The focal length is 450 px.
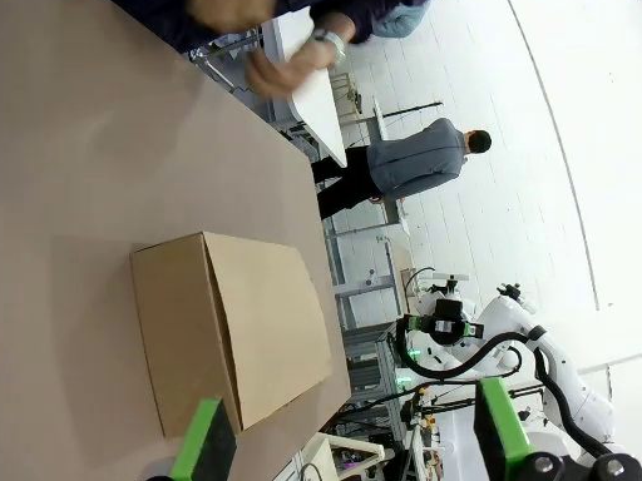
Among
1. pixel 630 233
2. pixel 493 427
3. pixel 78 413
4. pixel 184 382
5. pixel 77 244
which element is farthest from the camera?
pixel 630 233

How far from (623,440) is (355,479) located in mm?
2780

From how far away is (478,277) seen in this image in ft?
12.946

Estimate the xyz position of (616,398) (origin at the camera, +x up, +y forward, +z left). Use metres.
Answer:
(-1.430, 3.378, -2.711)

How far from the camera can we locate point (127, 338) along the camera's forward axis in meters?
0.380

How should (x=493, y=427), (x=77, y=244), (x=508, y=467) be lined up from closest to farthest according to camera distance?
(x=508, y=467) → (x=493, y=427) → (x=77, y=244)

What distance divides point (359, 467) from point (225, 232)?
1132 mm

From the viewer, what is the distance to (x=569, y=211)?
3.780 m

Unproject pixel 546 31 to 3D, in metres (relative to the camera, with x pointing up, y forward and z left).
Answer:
(2.192, 3.940, -2.265)

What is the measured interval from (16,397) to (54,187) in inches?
6.69

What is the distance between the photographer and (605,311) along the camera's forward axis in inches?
140.25

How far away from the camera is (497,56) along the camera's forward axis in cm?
408.6

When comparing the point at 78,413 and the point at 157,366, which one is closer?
the point at 78,413

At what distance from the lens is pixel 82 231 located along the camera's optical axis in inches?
13.91

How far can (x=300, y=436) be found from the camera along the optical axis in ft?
2.298

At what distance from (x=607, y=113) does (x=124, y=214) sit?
4594 millimetres

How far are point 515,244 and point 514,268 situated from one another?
221mm

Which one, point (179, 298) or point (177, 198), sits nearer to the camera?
point (179, 298)

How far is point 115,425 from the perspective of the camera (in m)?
0.335

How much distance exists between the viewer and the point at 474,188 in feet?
13.272

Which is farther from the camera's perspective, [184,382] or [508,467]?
[184,382]

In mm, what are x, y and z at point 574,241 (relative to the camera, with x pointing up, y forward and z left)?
(23, 3739, -2332)

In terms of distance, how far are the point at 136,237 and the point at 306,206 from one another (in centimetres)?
61.5
